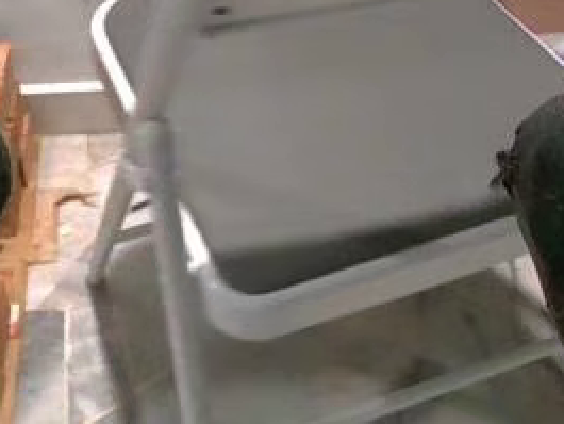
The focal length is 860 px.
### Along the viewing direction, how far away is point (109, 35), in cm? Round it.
It's about 73 centimeters away.

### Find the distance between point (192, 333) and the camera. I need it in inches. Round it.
The camera is 24 inches from point (192, 333).

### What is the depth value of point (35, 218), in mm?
I'd estimate 1099 millimeters.

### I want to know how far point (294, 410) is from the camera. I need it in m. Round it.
Estimated at 0.94 meters.

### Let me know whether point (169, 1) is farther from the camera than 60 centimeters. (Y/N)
N

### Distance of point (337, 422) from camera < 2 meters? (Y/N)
Y

